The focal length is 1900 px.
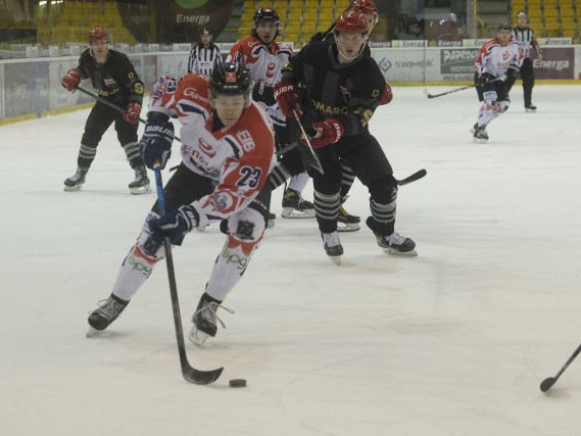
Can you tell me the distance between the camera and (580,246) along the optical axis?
863 cm

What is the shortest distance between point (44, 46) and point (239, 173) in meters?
18.4

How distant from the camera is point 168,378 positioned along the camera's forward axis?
5.13 metres

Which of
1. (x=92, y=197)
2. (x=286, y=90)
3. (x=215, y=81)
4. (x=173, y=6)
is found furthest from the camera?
(x=173, y=6)

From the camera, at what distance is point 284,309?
659 cm

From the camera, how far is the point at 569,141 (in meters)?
16.9

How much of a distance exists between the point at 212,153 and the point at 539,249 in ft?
10.3

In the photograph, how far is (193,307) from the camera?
667 cm

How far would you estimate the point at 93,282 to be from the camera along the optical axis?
293 inches

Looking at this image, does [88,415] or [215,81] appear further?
[215,81]

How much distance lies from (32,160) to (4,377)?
9.89m

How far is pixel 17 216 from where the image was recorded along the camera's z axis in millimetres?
10261

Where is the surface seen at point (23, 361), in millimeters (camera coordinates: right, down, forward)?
(-761, 411, 5433)

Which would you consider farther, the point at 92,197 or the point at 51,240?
the point at 92,197

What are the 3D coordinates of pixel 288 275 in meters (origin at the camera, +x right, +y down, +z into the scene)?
(-0.01, 0.23, 7.64)

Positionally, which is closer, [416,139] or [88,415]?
[88,415]

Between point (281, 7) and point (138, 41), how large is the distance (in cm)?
587

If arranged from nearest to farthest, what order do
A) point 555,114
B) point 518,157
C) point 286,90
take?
1. point 286,90
2. point 518,157
3. point 555,114

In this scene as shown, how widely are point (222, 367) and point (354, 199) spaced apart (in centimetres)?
613

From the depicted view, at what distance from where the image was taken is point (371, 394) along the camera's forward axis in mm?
4887

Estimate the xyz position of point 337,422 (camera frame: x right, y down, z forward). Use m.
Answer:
(0.11, 0.48, 4.50)

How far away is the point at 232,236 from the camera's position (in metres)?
5.70

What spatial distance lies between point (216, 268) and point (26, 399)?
1099 millimetres
